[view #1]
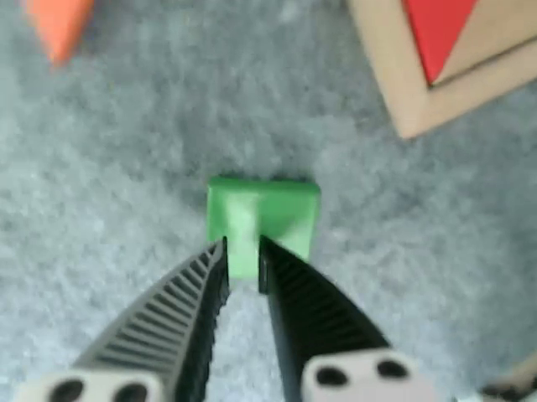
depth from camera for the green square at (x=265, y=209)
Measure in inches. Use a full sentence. The z-distance from the camera to the green square at (x=265, y=209) is 4.8 in.
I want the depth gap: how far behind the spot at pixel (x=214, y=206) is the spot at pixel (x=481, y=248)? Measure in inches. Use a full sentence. Relative to the spot at pixel (x=214, y=206), the spot at pixel (x=481, y=248) is further back by 1.0 in.
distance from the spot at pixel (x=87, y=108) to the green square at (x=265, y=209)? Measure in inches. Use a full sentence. Taking depth into account, the spot at pixel (x=87, y=108) and the green square at (x=265, y=209) are 2.3 in apart.
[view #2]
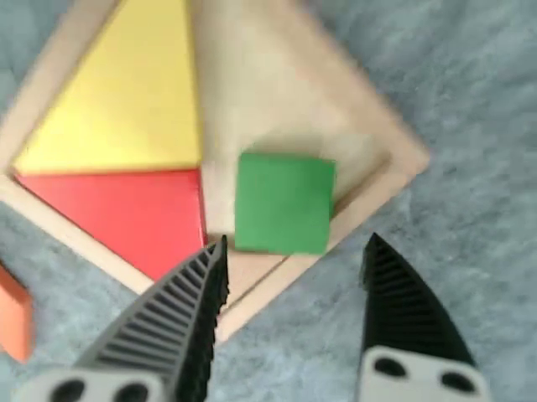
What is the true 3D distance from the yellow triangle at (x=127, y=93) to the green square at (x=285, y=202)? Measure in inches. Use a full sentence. The distance separating the yellow triangle at (x=127, y=93) and the green square at (x=285, y=202) is roughly 2.6 in.
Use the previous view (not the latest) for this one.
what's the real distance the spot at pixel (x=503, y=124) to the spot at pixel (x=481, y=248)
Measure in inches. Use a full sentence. The spot at pixel (x=503, y=124) and the spot at pixel (x=481, y=248) sit about 1.9 in from each other.
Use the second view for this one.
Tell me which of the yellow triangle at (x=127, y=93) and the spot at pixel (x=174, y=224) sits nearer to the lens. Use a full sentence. Depth-wise, of the yellow triangle at (x=127, y=93) and the spot at pixel (x=174, y=224), the nearer is the yellow triangle at (x=127, y=93).
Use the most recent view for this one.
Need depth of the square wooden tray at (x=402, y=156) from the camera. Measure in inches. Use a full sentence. Relative to the camera, the square wooden tray at (x=402, y=156) sits at a depth of 5.4 in.
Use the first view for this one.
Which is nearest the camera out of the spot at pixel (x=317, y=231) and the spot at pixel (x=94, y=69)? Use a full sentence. Of the spot at pixel (x=317, y=231) and the spot at pixel (x=94, y=69), the lower depth value goes to the spot at pixel (x=94, y=69).
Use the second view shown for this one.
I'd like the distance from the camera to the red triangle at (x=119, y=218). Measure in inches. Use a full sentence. Seen from the camera, the red triangle at (x=119, y=218) lies at a depth of 5.7 in.
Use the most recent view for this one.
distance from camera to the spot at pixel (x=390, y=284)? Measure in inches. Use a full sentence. The image puts the spot at pixel (x=390, y=284) at a depth of 4.0 in.
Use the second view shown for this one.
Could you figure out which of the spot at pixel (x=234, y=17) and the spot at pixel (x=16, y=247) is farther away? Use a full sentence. When the spot at pixel (x=234, y=17) and the spot at pixel (x=16, y=247) are compared by camera distance, the farther is the spot at pixel (x=16, y=247).
